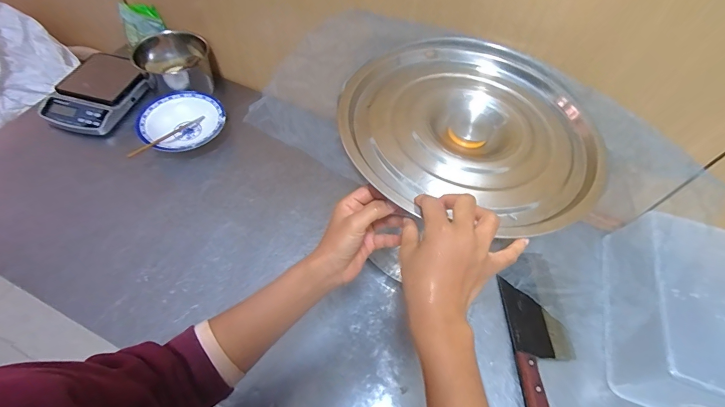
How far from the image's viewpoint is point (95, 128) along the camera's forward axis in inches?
30.17

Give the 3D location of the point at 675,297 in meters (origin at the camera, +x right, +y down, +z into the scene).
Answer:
(0.458, 0.139, 0.542)

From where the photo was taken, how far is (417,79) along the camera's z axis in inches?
19.63

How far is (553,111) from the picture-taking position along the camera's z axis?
19.39 inches

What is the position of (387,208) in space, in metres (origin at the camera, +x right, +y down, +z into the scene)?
(0.026, 0.005, 0.394)

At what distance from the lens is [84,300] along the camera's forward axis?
60.7 cm

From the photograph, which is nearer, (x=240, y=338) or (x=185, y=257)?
(x=240, y=338)

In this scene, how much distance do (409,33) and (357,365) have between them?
0.522m

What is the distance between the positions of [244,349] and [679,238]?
2.297 feet

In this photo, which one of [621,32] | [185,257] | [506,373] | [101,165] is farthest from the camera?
[101,165]

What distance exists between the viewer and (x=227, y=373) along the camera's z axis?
383mm

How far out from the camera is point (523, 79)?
0.521 meters

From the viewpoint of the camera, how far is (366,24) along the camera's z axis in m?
0.541

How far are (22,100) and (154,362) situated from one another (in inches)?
41.16

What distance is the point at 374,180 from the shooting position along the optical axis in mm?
403

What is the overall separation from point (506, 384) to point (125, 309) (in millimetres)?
632

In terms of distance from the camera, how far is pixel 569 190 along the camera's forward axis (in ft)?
1.354

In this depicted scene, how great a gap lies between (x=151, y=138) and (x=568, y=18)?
770mm

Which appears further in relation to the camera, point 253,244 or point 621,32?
point 253,244

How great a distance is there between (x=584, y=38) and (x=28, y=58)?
1.286 meters

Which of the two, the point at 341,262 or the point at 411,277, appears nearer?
the point at 411,277

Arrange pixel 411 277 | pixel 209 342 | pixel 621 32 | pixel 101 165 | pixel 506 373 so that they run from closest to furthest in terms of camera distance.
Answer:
1. pixel 411 277
2. pixel 209 342
3. pixel 621 32
4. pixel 506 373
5. pixel 101 165

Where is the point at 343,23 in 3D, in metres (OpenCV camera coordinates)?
(-0.028, -0.258, 0.531)
